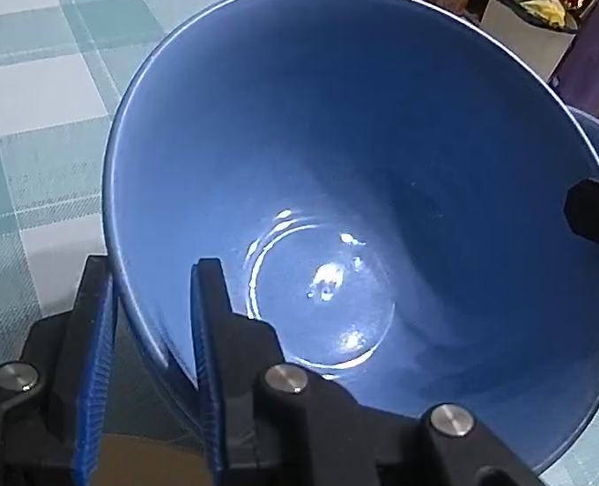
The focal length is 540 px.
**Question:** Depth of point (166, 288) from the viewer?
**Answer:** Roughly 15.9 cm

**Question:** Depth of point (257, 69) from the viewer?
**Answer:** Roughly 20.2 cm

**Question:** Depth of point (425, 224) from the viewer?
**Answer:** Roughly 24.7 cm

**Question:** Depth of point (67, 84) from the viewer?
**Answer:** Roughly 42.3 cm

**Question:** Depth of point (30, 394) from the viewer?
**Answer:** Roughly 7.8 cm

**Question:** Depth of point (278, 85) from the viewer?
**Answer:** Roughly 21.2 cm

